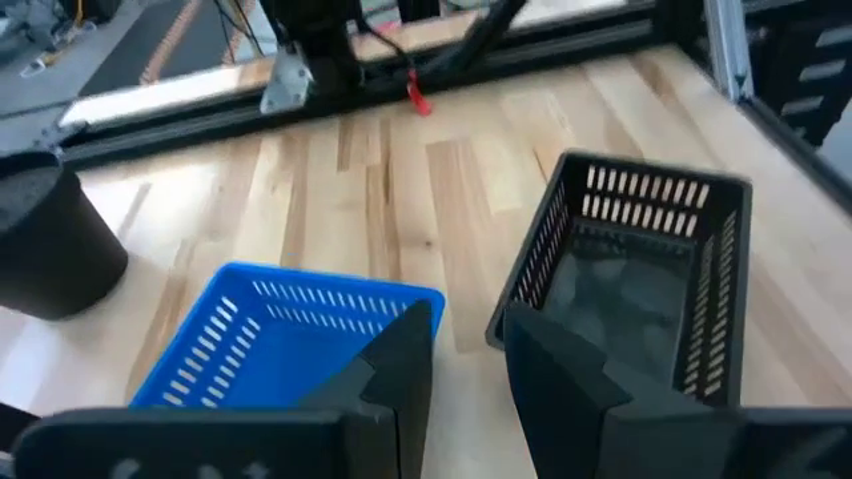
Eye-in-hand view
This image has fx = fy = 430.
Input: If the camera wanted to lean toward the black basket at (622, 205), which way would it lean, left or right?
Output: right
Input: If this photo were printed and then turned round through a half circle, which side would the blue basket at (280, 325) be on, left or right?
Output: right
